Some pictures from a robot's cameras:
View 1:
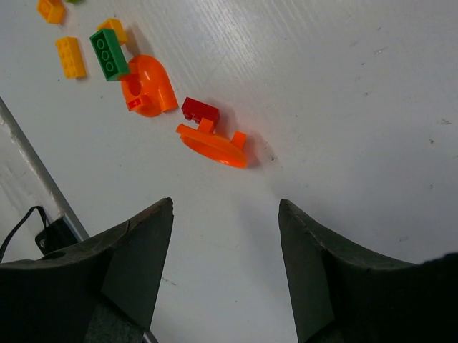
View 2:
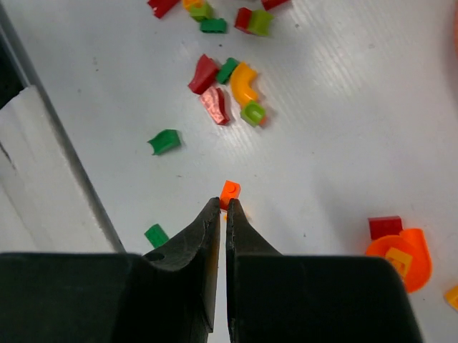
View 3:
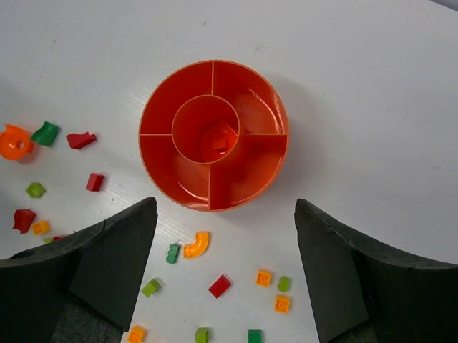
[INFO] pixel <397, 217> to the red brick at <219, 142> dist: 23.0 cm.
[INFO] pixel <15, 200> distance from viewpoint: 40.0 cm.
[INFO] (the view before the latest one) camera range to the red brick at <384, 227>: 22.3 cm.
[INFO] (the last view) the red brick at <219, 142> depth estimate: 32.3 cm.
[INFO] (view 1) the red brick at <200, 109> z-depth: 18.9 cm.
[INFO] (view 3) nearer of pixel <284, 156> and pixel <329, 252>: Pixel <329, 252>.
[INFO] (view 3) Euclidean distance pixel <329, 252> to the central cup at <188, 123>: 21.3 cm.
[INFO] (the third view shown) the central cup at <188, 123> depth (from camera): 27.7 cm.
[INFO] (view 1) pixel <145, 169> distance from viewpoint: 25.1 cm.
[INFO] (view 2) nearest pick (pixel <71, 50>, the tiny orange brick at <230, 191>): The tiny orange brick at <230, 191>.
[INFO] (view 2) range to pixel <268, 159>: 26.0 cm.
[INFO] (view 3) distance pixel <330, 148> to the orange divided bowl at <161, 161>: 20.4 cm.
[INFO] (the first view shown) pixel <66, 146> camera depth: 29.0 cm.
